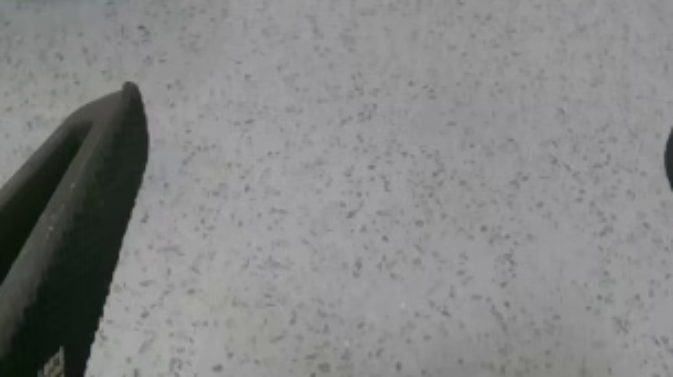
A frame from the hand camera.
How far back from the lens is point [23, 56]? Give it in cm. Number only. 39.0
the depth at point [541, 267]? Give it in cm. Number only. 30.4
Compare point [162, 195] with point [111, 175]: which one is closer to the camera? point [111, 175]
Which is further off, point [411, 254] or point [20, 201]? point [411, 254]
Point [336, 373] — depth? Give it in cm. Number only. 27.3
What is the distance between point [336, 373] and point [20, 201], measured point to point? Give it in cm. Number only. 19.6
How much is the distance from point [111, 175] to point [162, 195]? Give it in cm. Number only. 22.6
